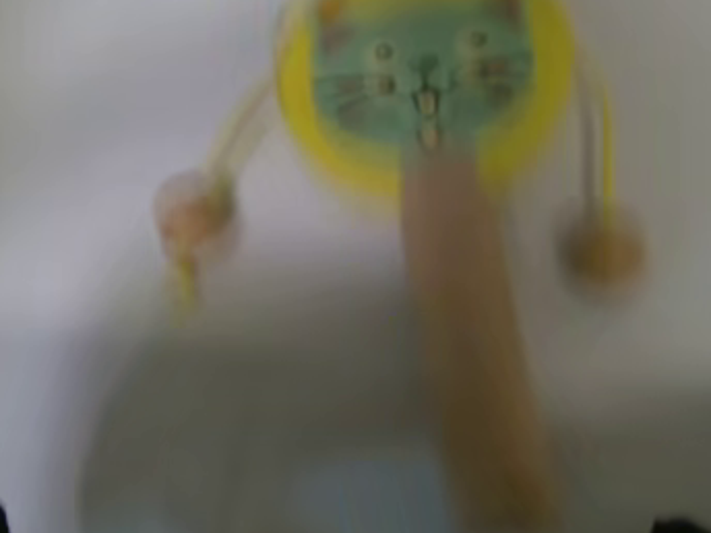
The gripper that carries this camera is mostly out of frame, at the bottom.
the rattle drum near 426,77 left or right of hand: right
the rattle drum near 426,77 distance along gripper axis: 0.052 m
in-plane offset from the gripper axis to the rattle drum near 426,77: 0.015 m to the right, then 0.054 m up
